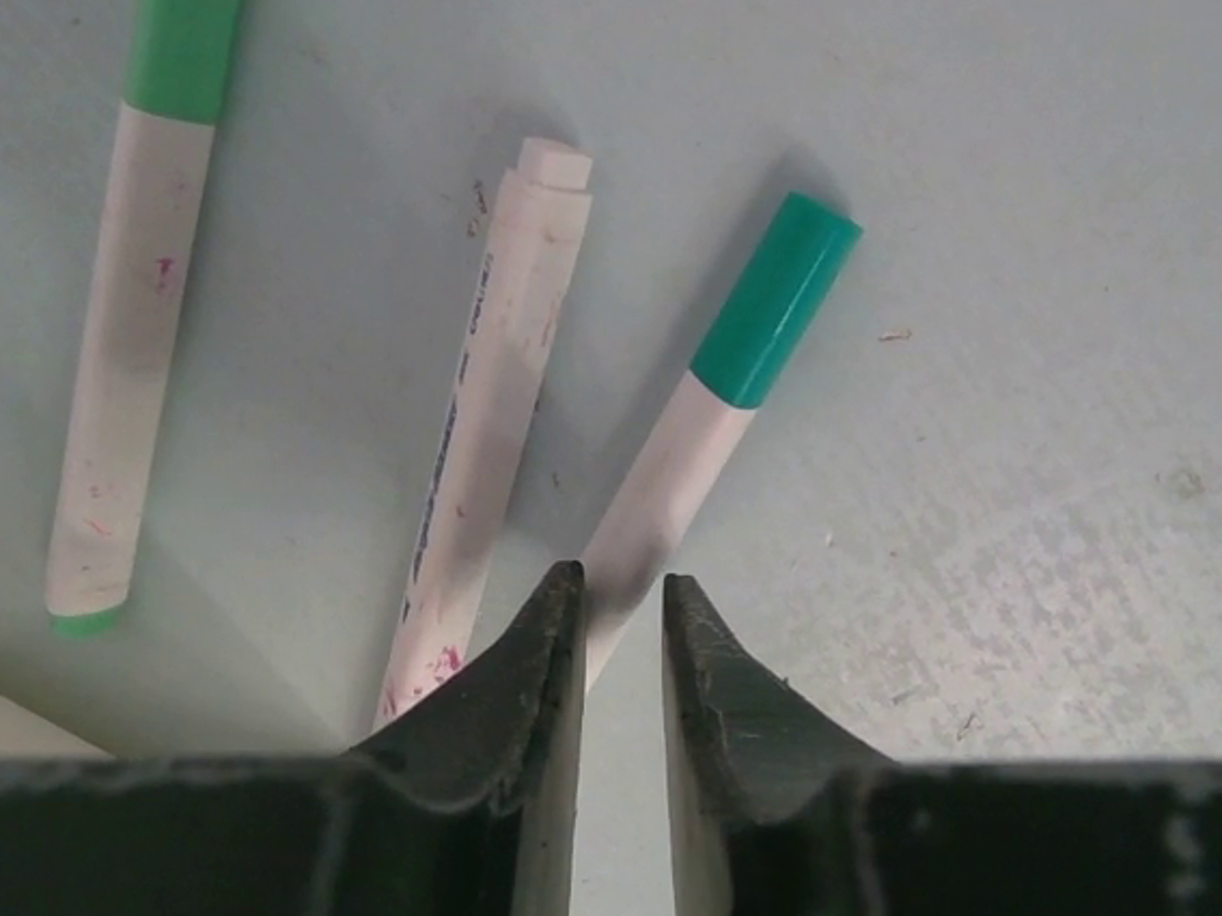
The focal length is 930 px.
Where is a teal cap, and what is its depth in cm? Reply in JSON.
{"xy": [789, 274], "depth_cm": 13.3}
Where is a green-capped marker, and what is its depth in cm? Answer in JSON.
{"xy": [117, 399], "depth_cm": 14.6}
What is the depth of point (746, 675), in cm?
9.9
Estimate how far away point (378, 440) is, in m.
0.15
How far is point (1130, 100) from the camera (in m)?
0.13
